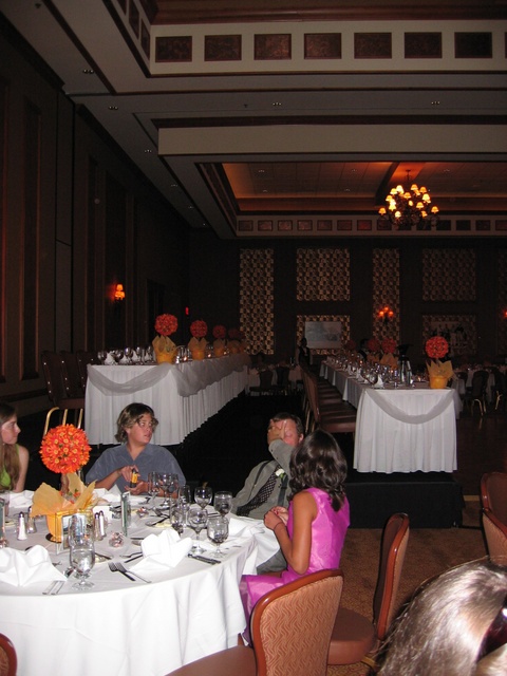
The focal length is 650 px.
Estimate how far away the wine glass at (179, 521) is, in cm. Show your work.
Endpoints: (179, 503), (179, 535)
True size ≈ 13.4 cm
Size in pixels = 535 − 503 = 32 px
Depth = focal length × true size ÷ size in pixels = 650 × 13.4 ÷ 32 = 272.2 cm
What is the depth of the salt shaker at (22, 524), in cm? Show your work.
Endpoints: (22, 512), (22, 540)
True size ≈ 11.6 cm
Size in pixels = 540 − 512 = 28 px
Depth = focal length × true size ÷ size in pixels = 650 × 11.6 ÷ 28 = 269.3 cm
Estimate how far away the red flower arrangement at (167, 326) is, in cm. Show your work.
Endpoints: (166, 313), (166, 336)
True size ≈ 25.0 cm
Size in pixels = 336 − 313 = 23 px
Depth = focal length × true size ÷ size in pixels = 650 × 25.0 ÷ 23 = 706.5 cm
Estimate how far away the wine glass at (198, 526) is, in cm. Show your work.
Endpoints: (199, 505), (192, 550)
True size ≈ 18.7 cm
Size in pixels = √((199 − 192)² + (550 − 505)²) = 46 px
Depth = focal length × true size ÷ size in pixels = 650 × 18.7 ÷ 46 = 264.2 cm
